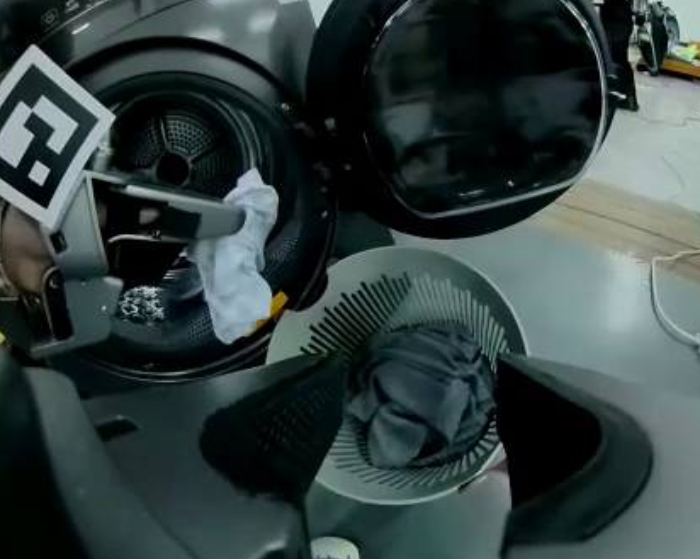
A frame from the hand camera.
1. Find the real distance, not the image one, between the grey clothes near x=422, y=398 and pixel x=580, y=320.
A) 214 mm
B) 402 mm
B
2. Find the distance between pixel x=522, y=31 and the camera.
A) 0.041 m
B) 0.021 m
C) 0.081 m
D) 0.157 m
D
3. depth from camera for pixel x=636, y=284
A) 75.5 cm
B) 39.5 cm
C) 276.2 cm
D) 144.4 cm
B
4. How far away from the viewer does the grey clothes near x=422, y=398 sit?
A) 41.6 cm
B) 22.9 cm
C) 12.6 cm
A
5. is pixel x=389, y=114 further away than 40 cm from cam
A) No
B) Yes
A
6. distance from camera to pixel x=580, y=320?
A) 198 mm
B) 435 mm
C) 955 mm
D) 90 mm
B
